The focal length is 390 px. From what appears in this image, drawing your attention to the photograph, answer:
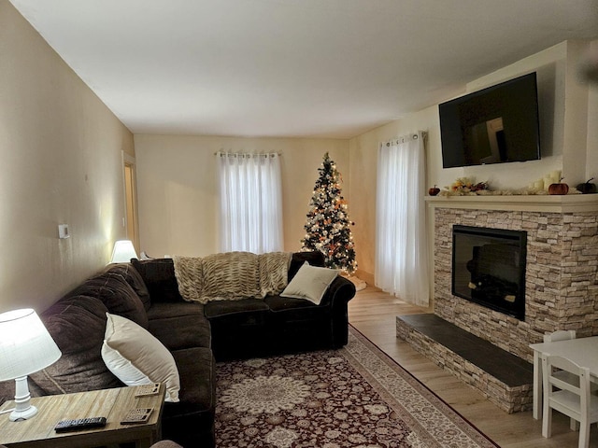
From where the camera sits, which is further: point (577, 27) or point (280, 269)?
point (280, 269)

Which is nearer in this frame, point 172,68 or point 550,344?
point 550,344

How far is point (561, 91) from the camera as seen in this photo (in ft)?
9.41

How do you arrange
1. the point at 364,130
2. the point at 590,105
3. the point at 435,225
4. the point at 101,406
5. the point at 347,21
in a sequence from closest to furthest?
the point at 101,406 → the point at 347,21 → the point at 590,105 → the point at 435,225 → the point at 364,130

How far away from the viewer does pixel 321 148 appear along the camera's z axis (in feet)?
23.2

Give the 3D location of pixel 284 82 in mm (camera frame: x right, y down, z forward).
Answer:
(-132, -1291, 3531)

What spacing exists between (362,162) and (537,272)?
4.14 metres

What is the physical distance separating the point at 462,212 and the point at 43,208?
11.3 feet

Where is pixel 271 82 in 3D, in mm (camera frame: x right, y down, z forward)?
(-251, -1287, 3521)

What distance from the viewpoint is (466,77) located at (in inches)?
141

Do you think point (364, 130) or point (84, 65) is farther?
point (364, 130)

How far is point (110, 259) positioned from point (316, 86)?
280 cm

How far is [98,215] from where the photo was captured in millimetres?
3689

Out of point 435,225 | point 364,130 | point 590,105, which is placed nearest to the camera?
point 590,105

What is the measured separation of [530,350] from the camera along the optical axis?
2980 mm

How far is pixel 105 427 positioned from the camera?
5.05ft

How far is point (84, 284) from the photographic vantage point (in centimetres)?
294

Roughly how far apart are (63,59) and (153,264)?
204 centimetres

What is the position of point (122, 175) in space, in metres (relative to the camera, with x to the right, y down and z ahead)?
(-2.31, -0.63, 5.07)

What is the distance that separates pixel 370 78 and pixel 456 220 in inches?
63.5

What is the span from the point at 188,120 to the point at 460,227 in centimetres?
365

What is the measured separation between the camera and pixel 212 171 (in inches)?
260

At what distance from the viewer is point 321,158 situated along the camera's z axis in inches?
278
